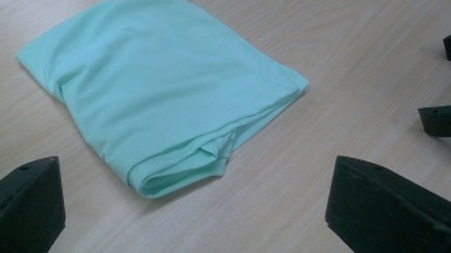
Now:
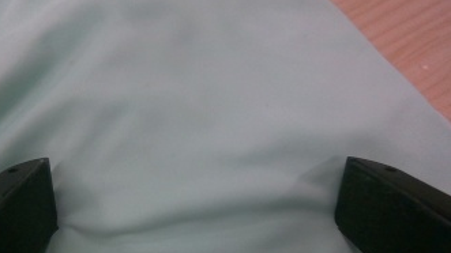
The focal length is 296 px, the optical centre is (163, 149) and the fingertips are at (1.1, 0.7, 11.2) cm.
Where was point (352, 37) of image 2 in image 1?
[229, 33]
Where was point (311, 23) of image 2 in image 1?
[210, 29]
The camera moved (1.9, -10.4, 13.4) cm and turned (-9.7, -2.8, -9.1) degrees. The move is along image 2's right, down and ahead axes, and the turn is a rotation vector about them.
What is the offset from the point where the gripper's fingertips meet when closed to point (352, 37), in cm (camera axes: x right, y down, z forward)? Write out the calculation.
In image 1: (229, 33)
Lens distortion: small
Corrected for the turn = (229, 33) rotated by (9.7, 2.8, 9.1) degrees = (274, -17)
Parallax in x = 274 - 352 = -78 px
Pixels from centre = 274 - 163 = 111 px
Depth = (focal length * move right - pixels from centre * move ahead) / parallax = (296 * 1.9 - 111 * 13.4) / (-78) = (562.4 - 1487.4) / (-78) = -925 / (-78) = 11.9 cm
Right of the camera = (x - centre x) * depth / focal length = (352 - 163) * 11.9 / 296 = 7.6 cm
Down from the camera = (y - centre y) * depth / focal length = (37 - 149) * 11.9 / 296 = -4.5 cm
Offset = (right, down, depth) - fingertips = (7.6, -4.5, 11.9) - (1.1, 0.7, 11.2) = (6.5, -5.2, 0.7) cm
If I closed now, would that point be between the fingertips? no
